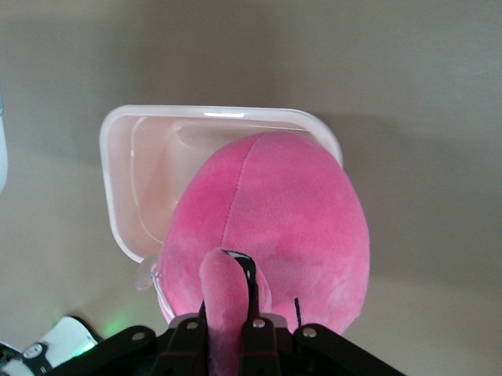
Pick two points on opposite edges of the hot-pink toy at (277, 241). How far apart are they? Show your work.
Actual size ~ 13.6 cm
Edge pixels: (161, 288), (361, 207)
Size in the image = sqrt((361 - 161)**2 + (288 - 207)**2) = 216 px
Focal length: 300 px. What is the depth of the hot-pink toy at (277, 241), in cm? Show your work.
Depth = focal length * actual size / size in the image = 300 * 13.6 / 216 = 18.9 cm
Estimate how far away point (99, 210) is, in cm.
67.2
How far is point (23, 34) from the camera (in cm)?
61.6
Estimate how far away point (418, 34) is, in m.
0.367
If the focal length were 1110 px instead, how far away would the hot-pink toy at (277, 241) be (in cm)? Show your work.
Depth = focal length * actual size / size in the image = 1110 * 13.6 / 216 = 69.9 cm
